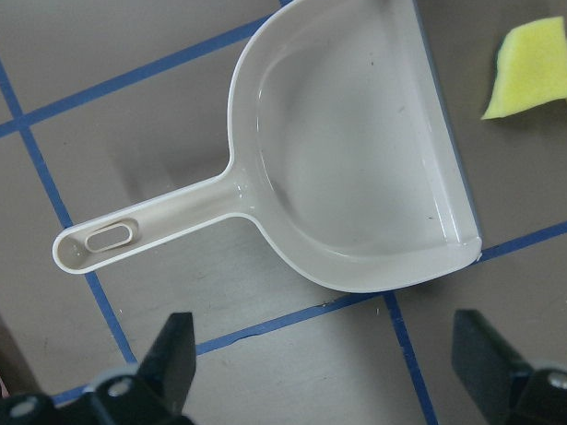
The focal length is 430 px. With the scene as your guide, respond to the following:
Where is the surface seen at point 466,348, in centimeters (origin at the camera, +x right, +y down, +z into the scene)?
(5.6, 4.2, 13.2)

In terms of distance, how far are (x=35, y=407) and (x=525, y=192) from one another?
36.6 cm

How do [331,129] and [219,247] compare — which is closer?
[331,129]

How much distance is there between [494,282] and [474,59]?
7.29 inches

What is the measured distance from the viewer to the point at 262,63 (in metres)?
0.33

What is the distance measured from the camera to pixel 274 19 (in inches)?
11.65

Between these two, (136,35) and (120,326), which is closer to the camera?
(136,35)

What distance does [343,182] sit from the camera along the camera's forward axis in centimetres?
35.2

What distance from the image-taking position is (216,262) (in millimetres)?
373

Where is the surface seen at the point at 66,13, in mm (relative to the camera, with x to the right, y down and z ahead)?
(-170, -156, 340)

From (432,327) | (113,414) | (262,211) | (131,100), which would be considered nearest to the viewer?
(113,414)

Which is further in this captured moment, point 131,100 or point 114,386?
point 131,100

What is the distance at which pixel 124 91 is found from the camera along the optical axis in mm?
349

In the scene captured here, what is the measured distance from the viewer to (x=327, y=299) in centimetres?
37.5

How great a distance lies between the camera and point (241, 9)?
334mm

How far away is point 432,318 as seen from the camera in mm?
374

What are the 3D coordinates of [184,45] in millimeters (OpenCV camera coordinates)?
(-78, -131, 340)

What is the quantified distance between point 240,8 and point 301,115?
0.09m

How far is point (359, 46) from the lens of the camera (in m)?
0.33

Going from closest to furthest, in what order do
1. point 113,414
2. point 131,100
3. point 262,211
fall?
point 113,414
point 262,211
point 131,100

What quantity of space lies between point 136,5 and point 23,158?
0.16m

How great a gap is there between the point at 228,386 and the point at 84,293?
0.15 meters

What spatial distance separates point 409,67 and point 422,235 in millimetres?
135
